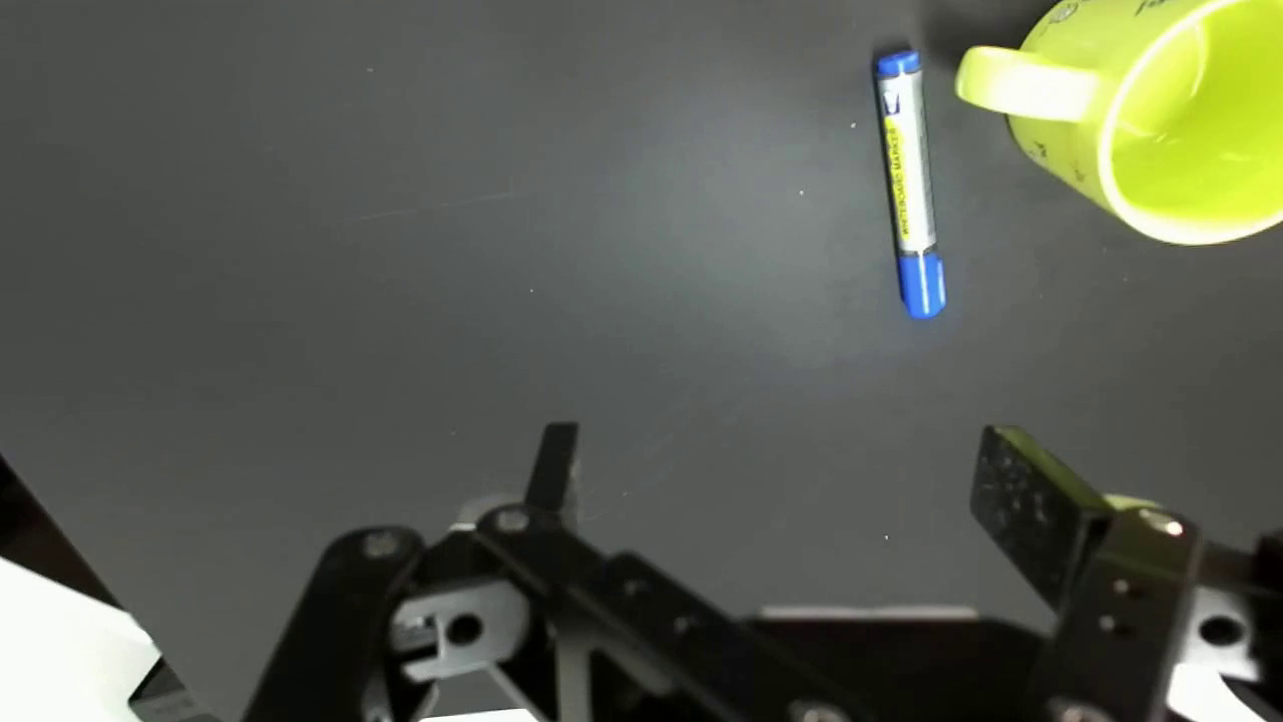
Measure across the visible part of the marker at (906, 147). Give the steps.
Actual size ≈ 12.9 cm
Endpoints: (896, 52), (925, 317)
Size in pixels = √((925 − 896)² + (317 − 52)²) = 267 px
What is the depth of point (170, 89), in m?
0.357
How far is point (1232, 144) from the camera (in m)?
0.295
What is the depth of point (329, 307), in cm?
41.1
